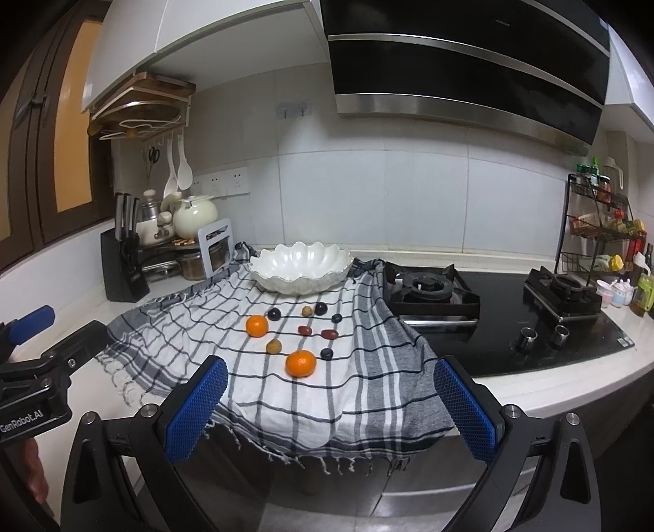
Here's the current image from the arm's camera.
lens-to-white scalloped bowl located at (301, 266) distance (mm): 769
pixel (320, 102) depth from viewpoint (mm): 622
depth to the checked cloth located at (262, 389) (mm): 341
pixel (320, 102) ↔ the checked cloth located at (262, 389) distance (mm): 760
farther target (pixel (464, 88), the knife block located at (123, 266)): knife block located at (123, 266)
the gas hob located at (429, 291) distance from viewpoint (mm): 538
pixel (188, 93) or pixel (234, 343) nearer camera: pixel (234, 343)
